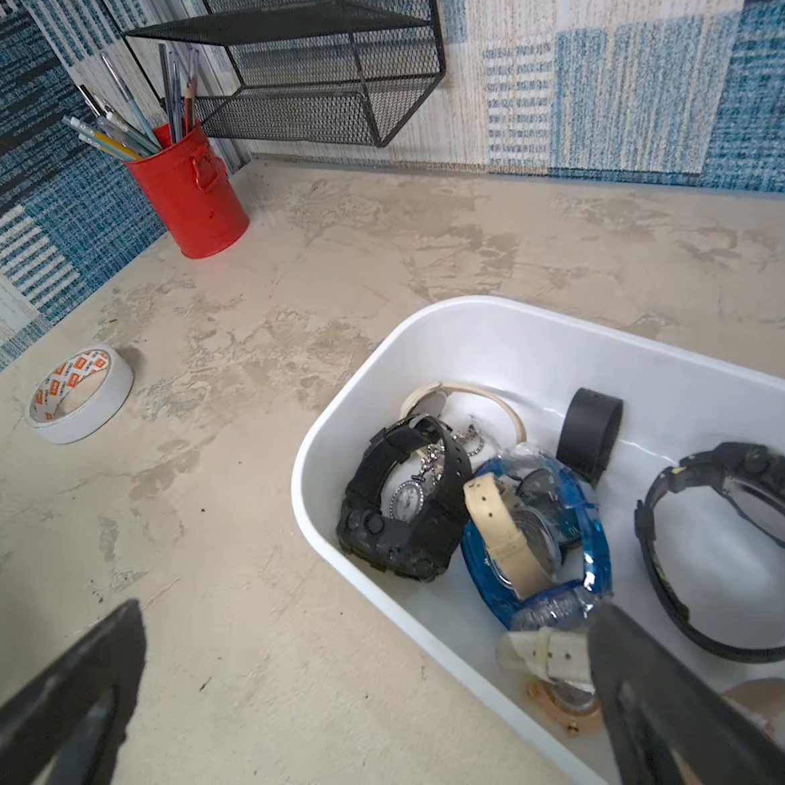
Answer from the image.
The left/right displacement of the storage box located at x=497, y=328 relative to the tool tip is 76 millimeters to the right.
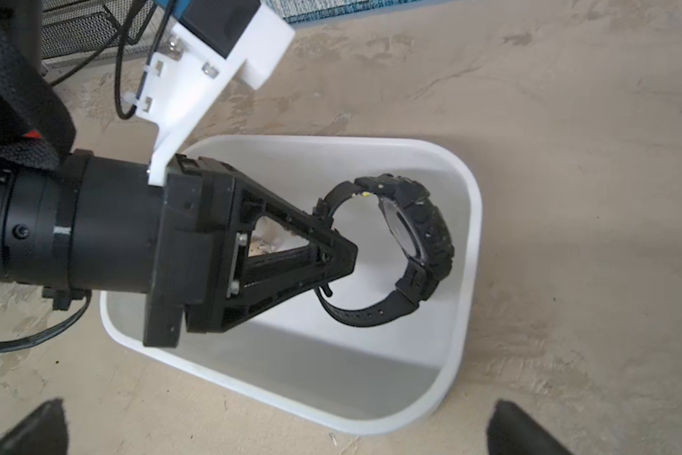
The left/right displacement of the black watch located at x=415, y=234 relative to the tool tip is 70 millimeters to the right.
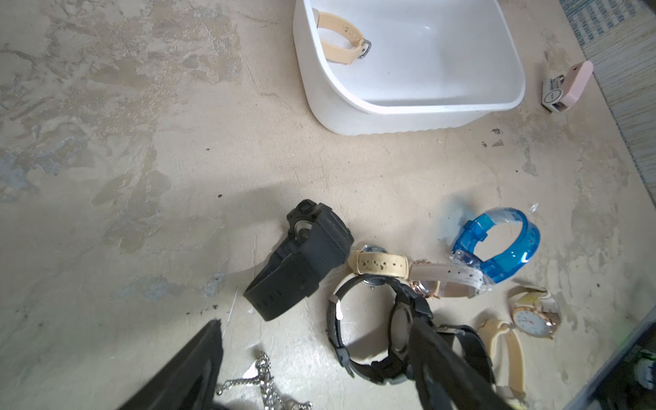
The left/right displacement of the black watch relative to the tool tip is 8 millimeters to the left.
